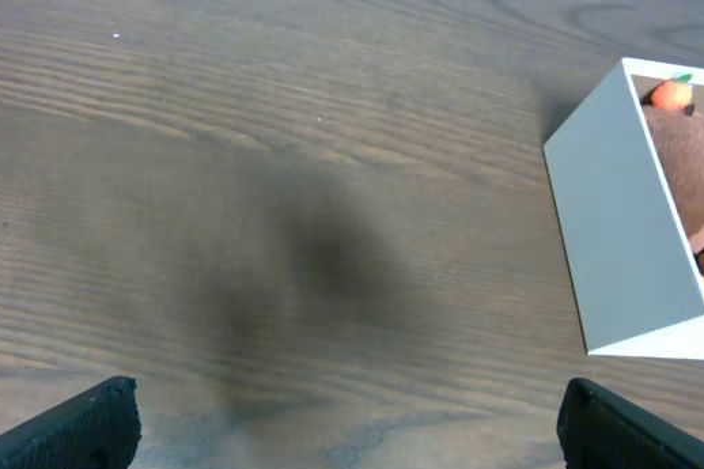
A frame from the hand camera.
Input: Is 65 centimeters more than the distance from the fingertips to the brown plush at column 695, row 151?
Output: Yes.
